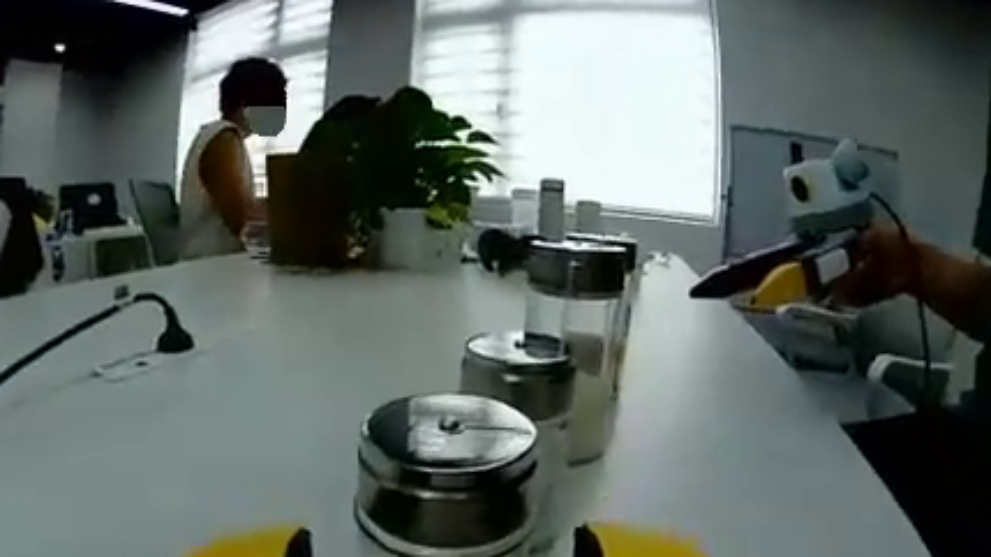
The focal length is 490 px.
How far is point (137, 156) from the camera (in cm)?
371.2
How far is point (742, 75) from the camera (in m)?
1.90
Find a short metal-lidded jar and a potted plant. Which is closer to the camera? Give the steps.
Short metal-lidded jar: at (444, 514), depth: about 9.9 cm
Potted plant: at (414, 160), depth: about 94.0 cm
Depths: 9.9 < 94.0
Answer: short metal-lidded jar
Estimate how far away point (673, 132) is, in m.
2.13
